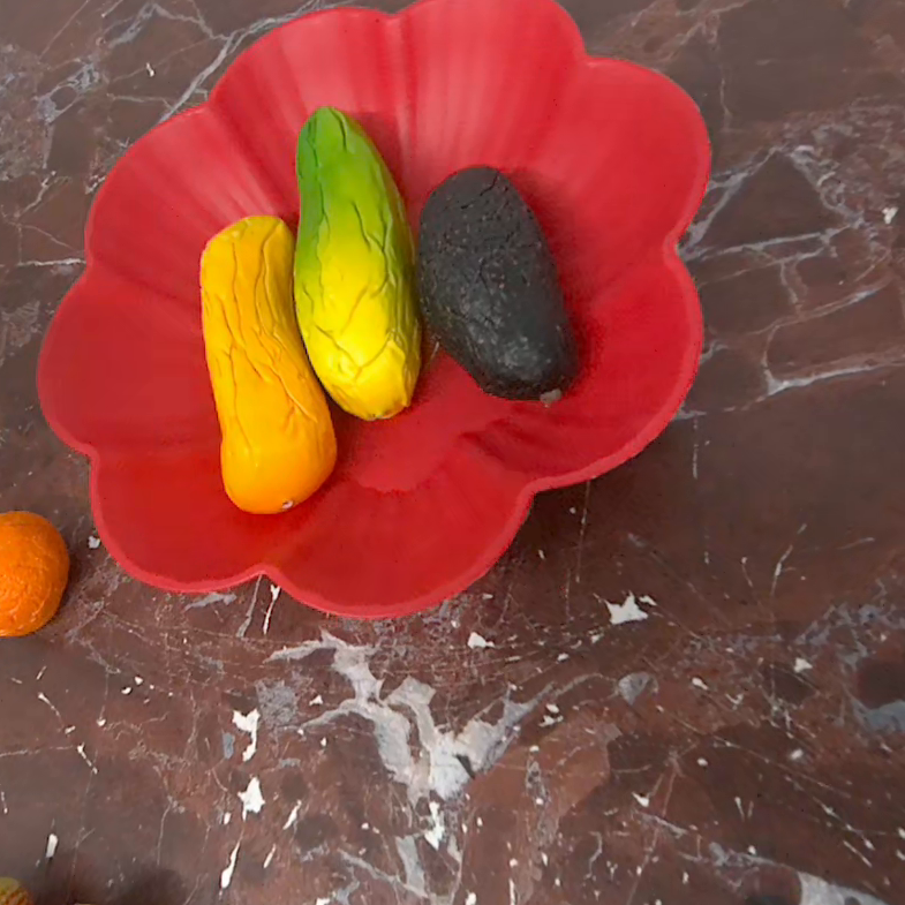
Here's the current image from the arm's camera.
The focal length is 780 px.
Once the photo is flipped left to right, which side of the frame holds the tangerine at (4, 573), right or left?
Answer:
Right.
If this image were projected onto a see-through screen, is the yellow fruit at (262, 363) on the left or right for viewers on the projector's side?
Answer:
Left.
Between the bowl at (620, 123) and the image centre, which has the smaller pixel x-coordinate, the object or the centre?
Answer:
The centre.
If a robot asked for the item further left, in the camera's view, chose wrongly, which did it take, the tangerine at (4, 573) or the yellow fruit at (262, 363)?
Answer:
The yellow fruit.
